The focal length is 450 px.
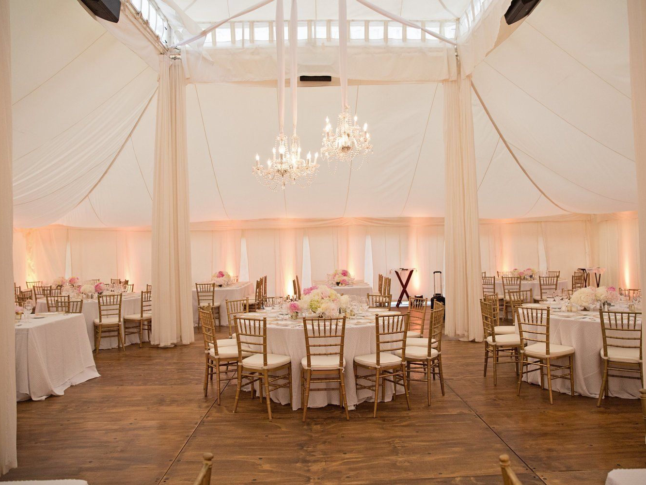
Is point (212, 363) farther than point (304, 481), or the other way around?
point (212, 363)

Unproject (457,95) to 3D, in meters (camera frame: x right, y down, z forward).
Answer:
(2.41, -2.64, 8.00)

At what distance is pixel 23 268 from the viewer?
12837 mm

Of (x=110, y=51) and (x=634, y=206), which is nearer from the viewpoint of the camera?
(x=110, y=51)

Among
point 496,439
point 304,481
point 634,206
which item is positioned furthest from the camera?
point 634,206

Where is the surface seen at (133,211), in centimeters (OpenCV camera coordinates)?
(-520, -84, 1249)

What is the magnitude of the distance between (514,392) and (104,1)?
6.29 m

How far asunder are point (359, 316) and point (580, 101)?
4.92 m

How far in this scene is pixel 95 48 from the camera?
652cm

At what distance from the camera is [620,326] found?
15.3 feet

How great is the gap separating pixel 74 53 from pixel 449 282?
6.80 metres

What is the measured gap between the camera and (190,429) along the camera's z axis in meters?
4.08

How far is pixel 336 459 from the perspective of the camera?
341cm

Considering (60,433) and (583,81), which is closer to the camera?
(60,433)

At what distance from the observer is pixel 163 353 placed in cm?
725

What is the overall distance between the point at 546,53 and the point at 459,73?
5.83 ft

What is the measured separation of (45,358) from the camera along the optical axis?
531 centimetres

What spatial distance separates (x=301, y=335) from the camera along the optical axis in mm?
4687

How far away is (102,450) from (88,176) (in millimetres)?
7922

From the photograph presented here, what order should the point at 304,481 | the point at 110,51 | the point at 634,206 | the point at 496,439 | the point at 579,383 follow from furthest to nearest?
1. the point at 634,206
2. the point at 110,51
3. the point at 579,383
4. the point at 496,439
5. the point at 304,481

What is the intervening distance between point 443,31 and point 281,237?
7631 millimetres

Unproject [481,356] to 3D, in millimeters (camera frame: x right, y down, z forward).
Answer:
(2346, 1684, 6574)

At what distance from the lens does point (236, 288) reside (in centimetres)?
1066
